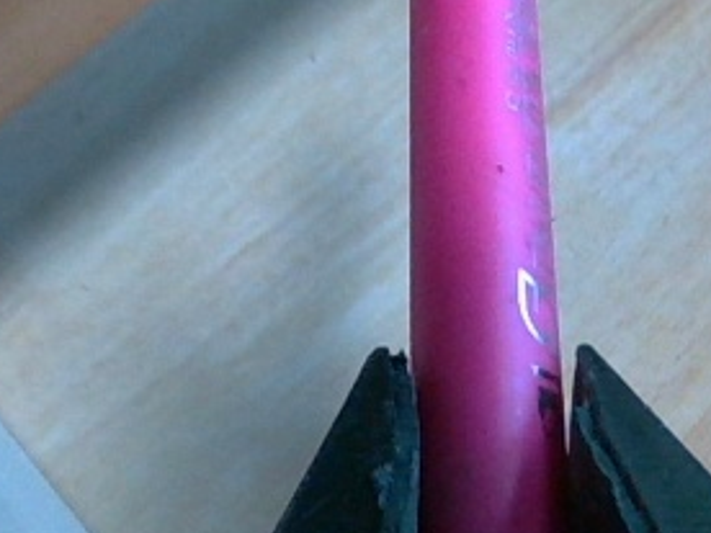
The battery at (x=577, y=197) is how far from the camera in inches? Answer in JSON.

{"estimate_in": null}

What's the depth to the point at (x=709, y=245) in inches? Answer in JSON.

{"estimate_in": 10.5}

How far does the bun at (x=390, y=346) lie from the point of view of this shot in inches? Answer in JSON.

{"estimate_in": null}

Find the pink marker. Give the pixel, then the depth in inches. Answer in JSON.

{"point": [477, 184], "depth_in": 4.2}

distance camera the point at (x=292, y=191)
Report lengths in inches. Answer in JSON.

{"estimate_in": 11.7}

